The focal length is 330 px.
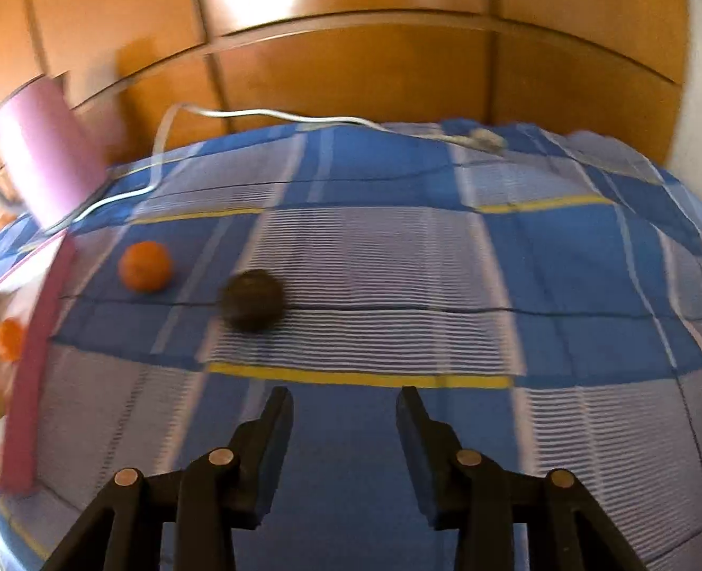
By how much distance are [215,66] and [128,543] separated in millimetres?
531

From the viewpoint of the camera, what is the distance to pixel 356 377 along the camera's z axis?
16.0 cm

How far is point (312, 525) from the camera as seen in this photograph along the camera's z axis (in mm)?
107

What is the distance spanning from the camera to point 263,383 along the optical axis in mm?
160

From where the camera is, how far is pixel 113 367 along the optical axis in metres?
0.170

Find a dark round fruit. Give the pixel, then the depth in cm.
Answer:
[252,300], 17.6 cm

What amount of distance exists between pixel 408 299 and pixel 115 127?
23.70 inches

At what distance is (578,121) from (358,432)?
20.91 inches

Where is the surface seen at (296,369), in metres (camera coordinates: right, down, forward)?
(-0.029, 0.044, 0.165)

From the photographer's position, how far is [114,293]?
22.2 centimetres

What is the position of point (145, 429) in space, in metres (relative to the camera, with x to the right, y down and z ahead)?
(-0.113, 0.077, 0.140)

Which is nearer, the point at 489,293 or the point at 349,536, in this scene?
the point at 349,536

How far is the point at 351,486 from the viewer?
11.9 centimetres

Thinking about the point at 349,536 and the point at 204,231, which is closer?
the point at 349,536

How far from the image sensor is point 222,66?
37.5 cm

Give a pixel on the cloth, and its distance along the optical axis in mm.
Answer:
(457, 267), 210 mm

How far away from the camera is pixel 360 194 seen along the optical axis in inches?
10.99

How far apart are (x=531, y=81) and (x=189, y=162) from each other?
0.495 m

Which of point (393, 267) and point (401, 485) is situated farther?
point (393, 267)
